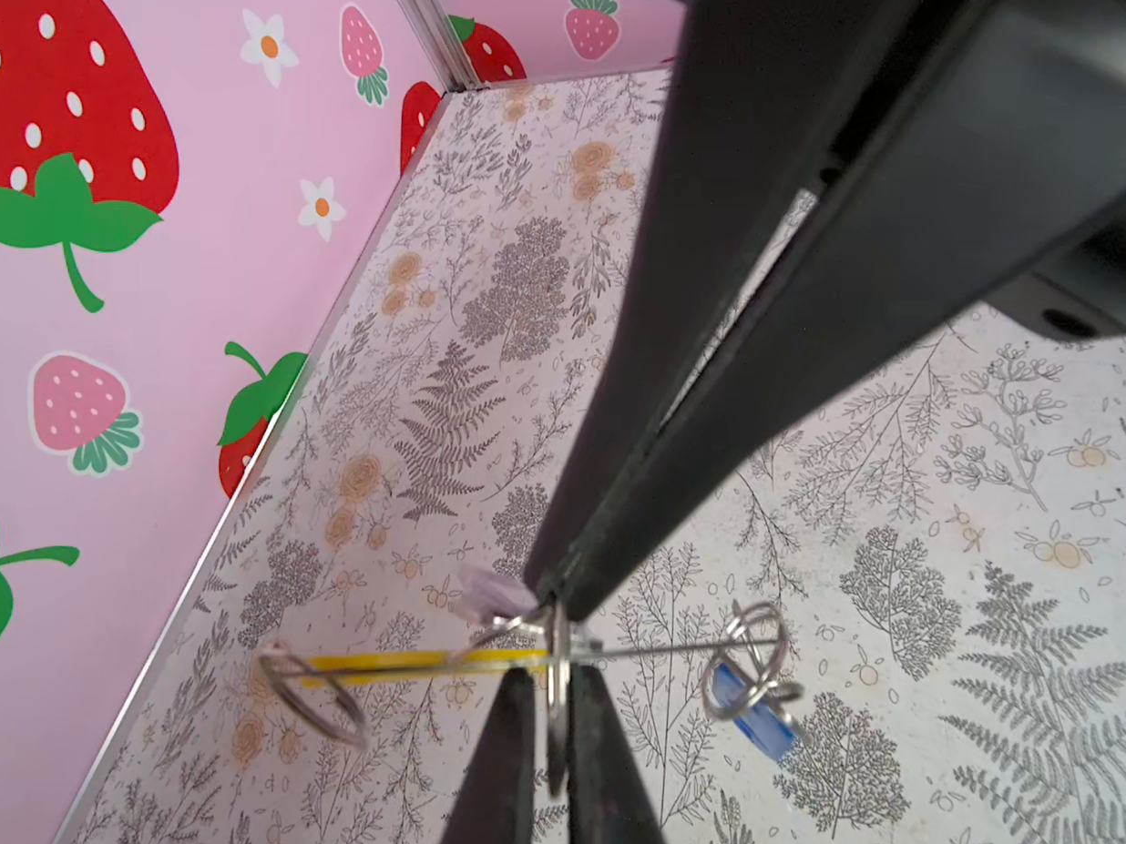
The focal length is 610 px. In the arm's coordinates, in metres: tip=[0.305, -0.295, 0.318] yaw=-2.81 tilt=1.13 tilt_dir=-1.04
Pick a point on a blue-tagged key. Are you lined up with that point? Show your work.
Blue-tagged key: pixel (758, 724)
Spot straight below the gripper: (774, 780)
Offset right in the image: about -0.002 m
Offset up in the image: about 0.024 m
Image right, in the arm's axes = (cos(yaw), sin(yaw)) = (cos(-2.81), sin(-2.81)) = (-0.946, -0.326)
Image up, in the arm's axes = (-sin(yaw), cos(yaw)) = (0.326, -0.946)
Move = offset right * image right + offset up * image up = -0.002 * (-0.946, -0.326) + 0.024 * (0.326, -0.946) = (0.010, -0.022) m
Target = tip + move = (0.305, -0.295) + (0.010, -0.022) = (0.315, -0.317) m
Distance to move = sqrt(0.010^2 + (-0.022)^2) = 0.024 m
Lined up (within 0.02 m)? 0.024 >= 0.02, so no
